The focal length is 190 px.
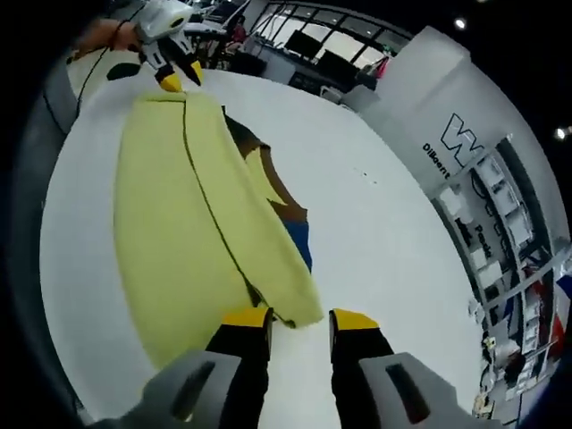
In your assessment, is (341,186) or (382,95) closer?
(341,186)

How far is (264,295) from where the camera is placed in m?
0.145

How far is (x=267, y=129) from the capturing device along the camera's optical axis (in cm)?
31.2

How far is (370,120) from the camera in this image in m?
2.122

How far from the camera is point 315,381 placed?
0.129 metres

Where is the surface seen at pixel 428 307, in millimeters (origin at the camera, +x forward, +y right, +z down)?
(294, 274, 176)

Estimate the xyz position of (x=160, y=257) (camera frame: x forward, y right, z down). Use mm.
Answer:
(121, -111, 28)

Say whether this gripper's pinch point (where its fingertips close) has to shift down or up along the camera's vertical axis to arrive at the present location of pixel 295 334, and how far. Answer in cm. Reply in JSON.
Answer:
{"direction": "down", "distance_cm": 4.6}

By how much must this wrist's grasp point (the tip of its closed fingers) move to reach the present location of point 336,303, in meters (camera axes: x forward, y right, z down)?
(0.064, 0.032, 0.033)

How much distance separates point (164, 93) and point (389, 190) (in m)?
0.550

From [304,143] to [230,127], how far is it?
15.4 cm

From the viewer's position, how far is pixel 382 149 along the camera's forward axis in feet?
2.409

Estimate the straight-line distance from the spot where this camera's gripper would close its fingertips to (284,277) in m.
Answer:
0.038

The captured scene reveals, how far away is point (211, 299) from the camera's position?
0.419 ft

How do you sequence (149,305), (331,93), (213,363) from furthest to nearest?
1. (331,93)
2. (149,305)
3. (213,363)

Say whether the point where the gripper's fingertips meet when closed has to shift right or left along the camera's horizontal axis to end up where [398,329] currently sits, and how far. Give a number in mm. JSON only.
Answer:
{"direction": "right", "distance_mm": 138}

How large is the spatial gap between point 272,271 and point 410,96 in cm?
265.4

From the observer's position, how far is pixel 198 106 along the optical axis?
0.785 feet

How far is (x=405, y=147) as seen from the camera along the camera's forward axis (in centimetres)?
206.0

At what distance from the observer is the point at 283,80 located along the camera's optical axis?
64.39 inches

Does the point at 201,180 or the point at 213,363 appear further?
the point at 201,180

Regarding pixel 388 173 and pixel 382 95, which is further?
pixel 382 95

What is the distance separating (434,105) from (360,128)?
6.636 feet

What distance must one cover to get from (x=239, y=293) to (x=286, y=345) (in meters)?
0.062

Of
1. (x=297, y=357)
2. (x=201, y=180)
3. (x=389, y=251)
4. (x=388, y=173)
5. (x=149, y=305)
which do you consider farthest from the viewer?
(x=388, y=173)

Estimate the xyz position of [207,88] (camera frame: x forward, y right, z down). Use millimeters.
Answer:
(303, -199, -300)

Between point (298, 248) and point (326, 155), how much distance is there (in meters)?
0.246
